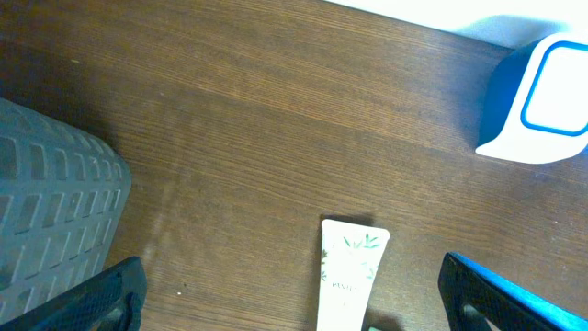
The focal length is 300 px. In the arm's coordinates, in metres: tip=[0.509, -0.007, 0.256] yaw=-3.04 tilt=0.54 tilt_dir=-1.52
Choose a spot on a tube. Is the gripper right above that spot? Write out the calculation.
Tube: pixel (354, 243)
Spot straight below the gripper: (286, 213)
Gap right in the image ≈ 0.076 m
Gap up in the image ≈ -0.031 m
Image right, in the arm's axes = (cos(yaw), sin(yaw)) = (cos(-3.04), sin(-3.04)) = (-0.995, -0.101)
Image up, in the arm's axes = (-sin(yaw), cos(yaw)) = (0.101, -0.995)
Move = gap right × image right + gap up × image up = 0.076 × (-0.995, -0.101) + (-0.031) × (0.101, -0.995) = (-0.079, 0.023) m
Target = tip + move = (0.509, -0.007) + (-0.079, 0.023) = (0.430, 0.016) m
Distance to move = √((-0.079)² + 0.023²) = 0.082 m
Lined up (within 0.02 m)? 0.082 ≥ 0.02, so no
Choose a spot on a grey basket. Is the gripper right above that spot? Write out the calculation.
Grey basket: pixel (64, 173)
Spot straight below the gripper: (286, 213)
Gap right in the image ≈ -0.162 m
Gap up in the image ≈ 0.037 m
Image right, in the arm's axes = (cos(yaw), sin(yaw)) = (cos(-3.04), sin(-3.04)) = (-0.995, -0.101)
Image up, in the arm's axes = (-sin(yaw), cos(yaw)) = (0.101, -0.995)
Move = gap right × image right + gap up × image up = -0.162 × (-0.995, -0.101) + 0.037 × (0.101, -0.995) = (0.165, -0.020) m
Target = tip + move = (0.509, -0.007) + (0.165, -0.020) = (0.674, -0.027) m
Distance to move = √(0.165² + (-0.020)²) = 0.166 m
Lined up (within 0.02 m)? 0.166 ≥ 0.02, so no
